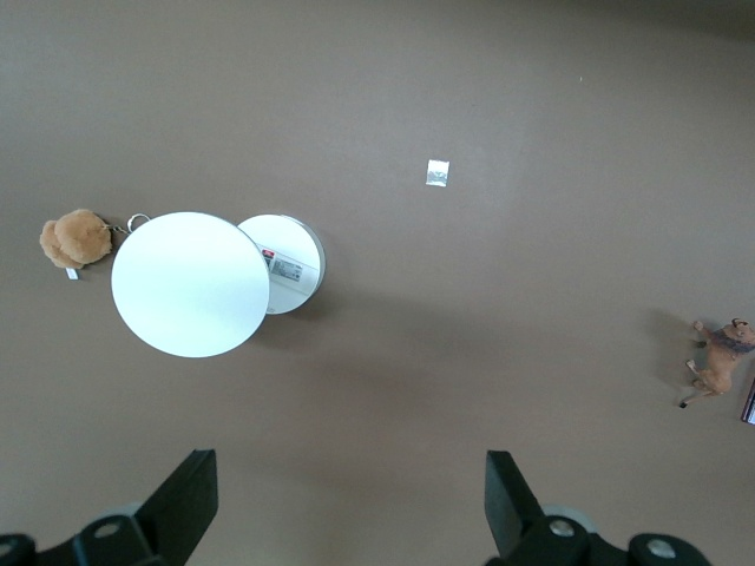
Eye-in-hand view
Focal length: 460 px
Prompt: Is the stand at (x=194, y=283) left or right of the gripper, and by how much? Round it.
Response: 0.13 m left

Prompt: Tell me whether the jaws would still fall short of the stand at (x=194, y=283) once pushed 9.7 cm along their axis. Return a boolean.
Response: true

